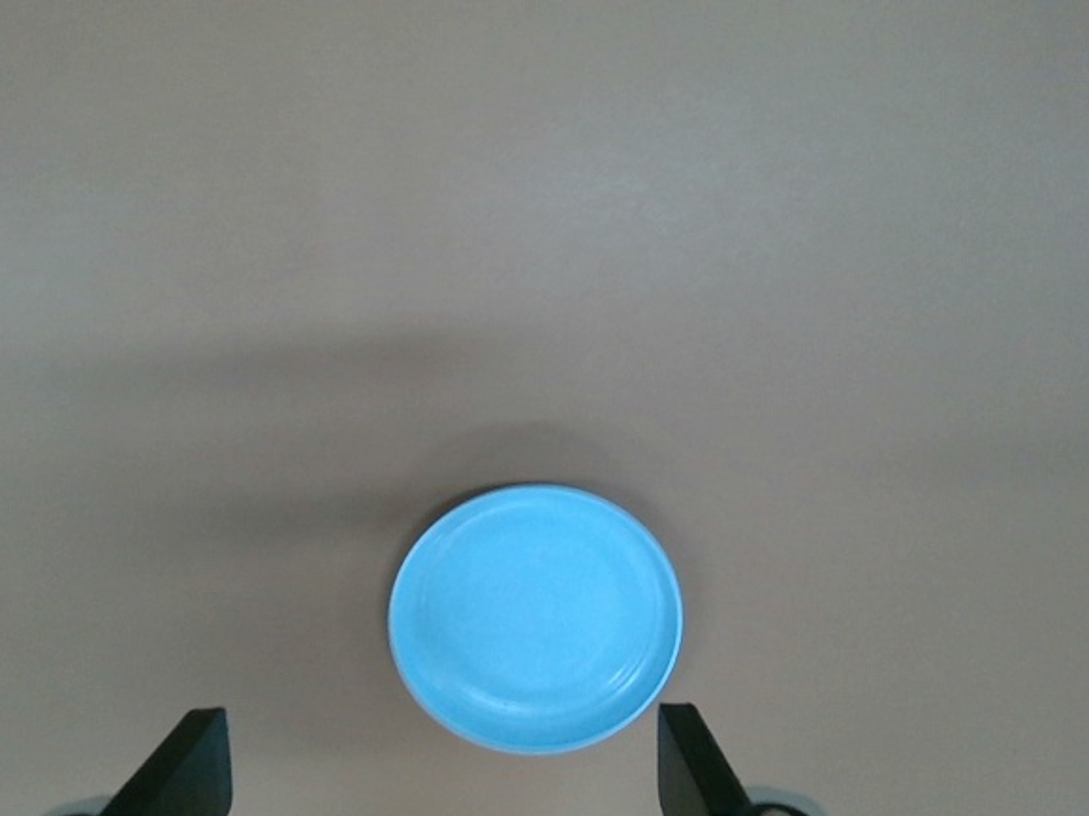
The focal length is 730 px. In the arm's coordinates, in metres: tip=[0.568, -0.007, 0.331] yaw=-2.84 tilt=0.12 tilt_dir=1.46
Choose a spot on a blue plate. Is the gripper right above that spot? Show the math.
Blue plate: at (535, 615)
Spot straight below the gripper: (494, 430)
Error right in the picture: about 0.027 m
Error up in the picture: about -0.132 m
Picture right, in the arm's axes = (cos(yaw), sin(yaw)) = (cos(-2.84), sin(-2.84)) = (-0.955, -0.297)
Picture up, in the arm's axes = (-sin(yaw), cos(yaw)) = (0.297, -0.955)
Move = error right * picture right + error up * picture up = 0.027 * (-0.955, -0.297) + (-0.132) * (0.297, -0.955) = (-0.065, 0.118) m
New position = tip + move = (0.568, -0.007) + (-0.065, 0.118) = (0.503, 0.111) m
Length of the move = sqrt((-0.065)^2 + 0.118^2) = 0.135 m
Lined up (within 0.02 m)? 0.135 >= 0.02, so no
